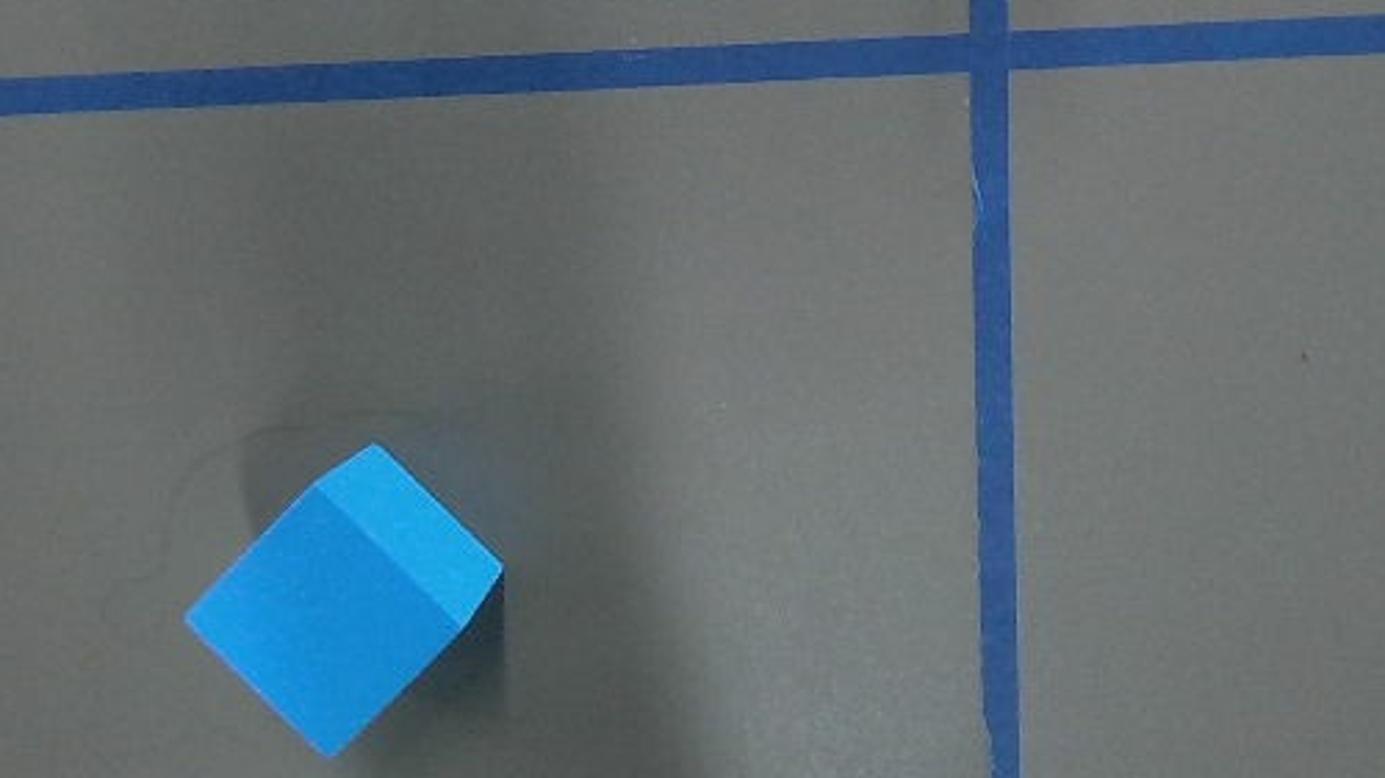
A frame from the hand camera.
For a two-finger grasp, how wide is the blue block? A rough figure will do. Reply in plain English. That'd be about 65 millimeters.
